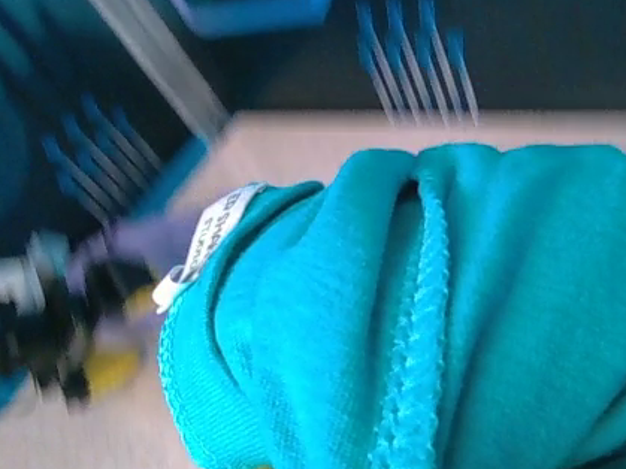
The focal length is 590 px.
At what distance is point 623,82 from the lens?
1.611ft

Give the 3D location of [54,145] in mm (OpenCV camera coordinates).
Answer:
(-316, -108, 753)

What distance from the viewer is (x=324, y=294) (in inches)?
2.98

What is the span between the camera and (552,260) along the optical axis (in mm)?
78

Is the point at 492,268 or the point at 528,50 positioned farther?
the point at 528,50

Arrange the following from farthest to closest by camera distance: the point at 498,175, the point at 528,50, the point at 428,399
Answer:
the point at 528,50
the point at 498,175
the point at 428,399

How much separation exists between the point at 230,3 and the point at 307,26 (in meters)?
0.104

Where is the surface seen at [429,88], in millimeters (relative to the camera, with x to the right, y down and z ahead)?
(125, -155, 624)

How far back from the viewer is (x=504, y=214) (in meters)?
0.082

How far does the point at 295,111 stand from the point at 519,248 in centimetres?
73.1

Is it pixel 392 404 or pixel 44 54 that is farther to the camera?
pixel 44 54

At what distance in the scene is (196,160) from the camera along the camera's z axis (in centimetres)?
90.2

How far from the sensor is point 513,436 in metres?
0.066

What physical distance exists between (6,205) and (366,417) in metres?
0.752

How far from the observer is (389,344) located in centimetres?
7.1

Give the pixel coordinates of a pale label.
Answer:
[208,236]

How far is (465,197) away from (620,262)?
2.4 centimetres

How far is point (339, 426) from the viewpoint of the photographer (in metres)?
0.064

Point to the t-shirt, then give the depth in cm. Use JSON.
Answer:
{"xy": [529, 348], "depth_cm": 7.0}
